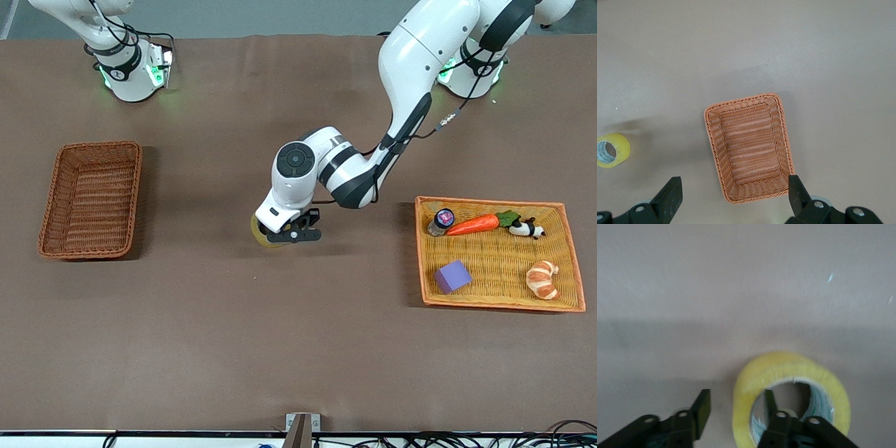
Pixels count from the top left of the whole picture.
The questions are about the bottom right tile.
Which object, the point at (674,400) or the tape seen at (784,368), has more distance to the camera?
=> the point at (674,400)
Give me the depth of the point at (759,337). (in centimeters)
=> 19.6 cm
What is the direct line distance between the point at (759,337) and the tape seen at (784,368) in centimeters?
=> 5.3 cm
Can you tell how far the point at (837,281) is from the camera in centimeters?
=> 19.4 cm
What's the z-distance of the point at (645,239) from the camera in centimeters?
=> 17.8 cm
